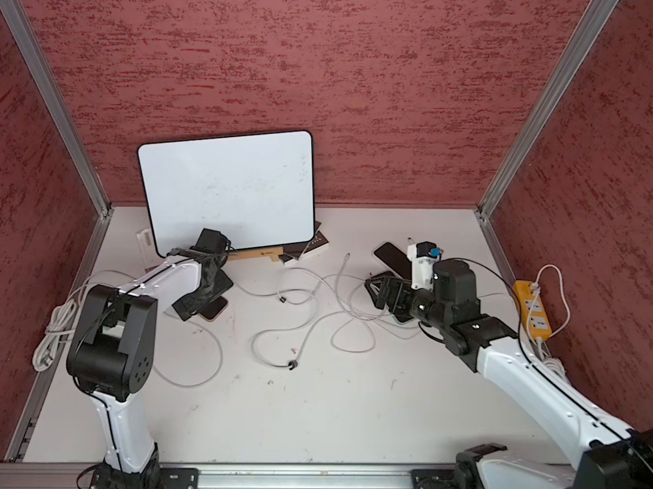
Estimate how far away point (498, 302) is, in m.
1.03
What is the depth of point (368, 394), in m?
0.88
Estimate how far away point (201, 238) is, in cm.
81.5
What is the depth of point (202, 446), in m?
0.81
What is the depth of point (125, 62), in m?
0.92
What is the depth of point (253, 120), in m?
1.04
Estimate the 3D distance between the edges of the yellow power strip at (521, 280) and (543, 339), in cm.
15.8
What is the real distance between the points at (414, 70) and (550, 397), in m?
0.74
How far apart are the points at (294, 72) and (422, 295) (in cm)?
57.9
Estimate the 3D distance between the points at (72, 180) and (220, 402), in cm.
72.1
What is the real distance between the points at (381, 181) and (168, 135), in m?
0.63
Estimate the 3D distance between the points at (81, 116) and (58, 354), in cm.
59.6
